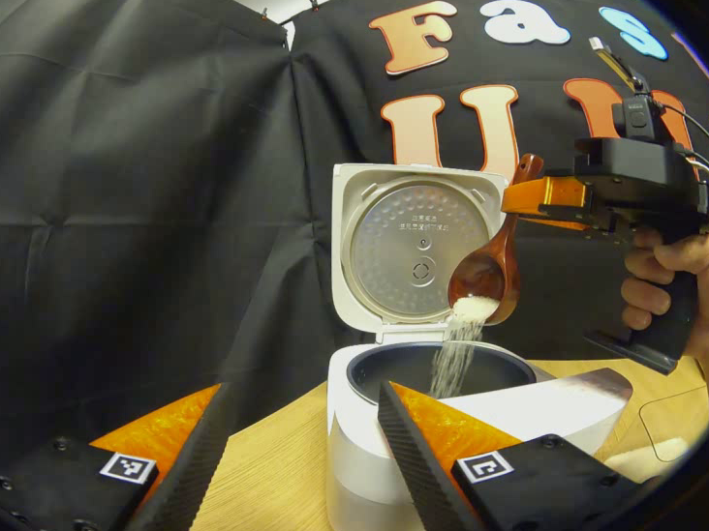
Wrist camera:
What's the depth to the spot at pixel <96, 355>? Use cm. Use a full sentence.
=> The spot at pixel <96, 355> has a depth from the camera of 41.6 cm.
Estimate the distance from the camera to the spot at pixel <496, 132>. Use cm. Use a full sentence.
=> The camera is separated from the spot at pixel <496, 132> by 56.9 cm.
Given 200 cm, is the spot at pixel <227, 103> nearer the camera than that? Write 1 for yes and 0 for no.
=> 1
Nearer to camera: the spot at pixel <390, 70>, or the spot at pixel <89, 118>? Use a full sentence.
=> Between the spot at pixel <390, 70> and the spot at pixel <89, 118>, the one closer to the camera is the spot at pixel <89, 118>.
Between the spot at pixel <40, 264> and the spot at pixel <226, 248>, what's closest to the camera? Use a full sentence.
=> Of the spot at pixel <226, 248> and the spot at pixel <40, 264>, the one nearer the lens is the spot at pixel <40, 264>.
